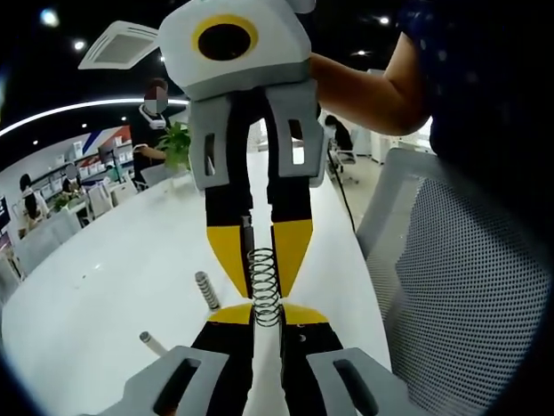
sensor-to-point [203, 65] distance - 6.8 centimeters.
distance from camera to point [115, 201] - 206.4 centimeters.
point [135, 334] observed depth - 14.9 centimeters.
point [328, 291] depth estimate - 20.9 centimeters.
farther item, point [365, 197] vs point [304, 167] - Point [365, 197].
